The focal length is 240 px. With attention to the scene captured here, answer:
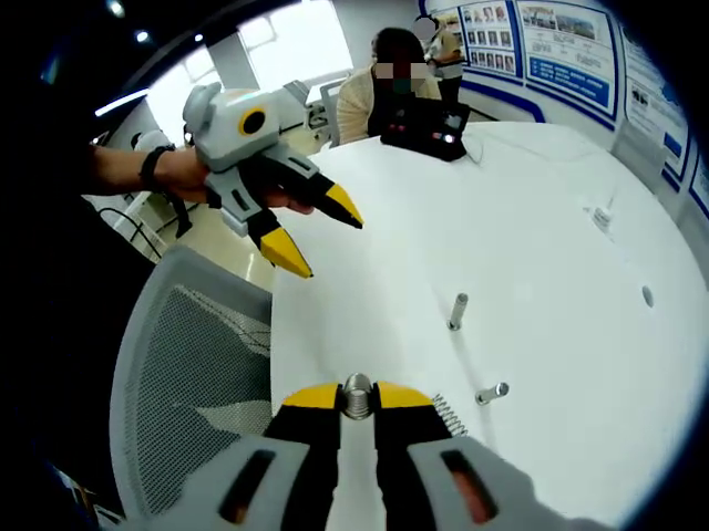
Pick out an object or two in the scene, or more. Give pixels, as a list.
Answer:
- mesh chair (188, 365)
- loose spring (445, 415)

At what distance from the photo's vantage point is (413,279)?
283mm

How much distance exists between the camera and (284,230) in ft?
0.582

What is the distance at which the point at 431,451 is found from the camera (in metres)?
0.050

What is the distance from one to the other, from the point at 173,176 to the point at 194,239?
2539 mm

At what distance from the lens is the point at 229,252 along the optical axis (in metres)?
1.765

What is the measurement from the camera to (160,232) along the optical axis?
251.3cm

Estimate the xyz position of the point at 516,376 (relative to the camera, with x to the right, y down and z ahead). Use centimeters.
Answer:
(16.2, 10.6, 18.2)

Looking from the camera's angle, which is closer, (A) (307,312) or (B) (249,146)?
(B) (249,146)

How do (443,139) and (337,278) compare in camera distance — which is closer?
(337,278)

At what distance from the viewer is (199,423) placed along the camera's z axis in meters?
0.180

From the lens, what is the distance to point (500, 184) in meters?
0.359

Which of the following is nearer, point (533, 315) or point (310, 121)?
point (533, 315)

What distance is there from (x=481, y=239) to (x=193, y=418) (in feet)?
1.433

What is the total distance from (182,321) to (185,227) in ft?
9.285

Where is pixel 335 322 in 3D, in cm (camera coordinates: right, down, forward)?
(-2.8, 5.8, 27.2)

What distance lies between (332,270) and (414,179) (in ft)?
0.810

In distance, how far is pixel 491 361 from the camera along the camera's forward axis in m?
0.200
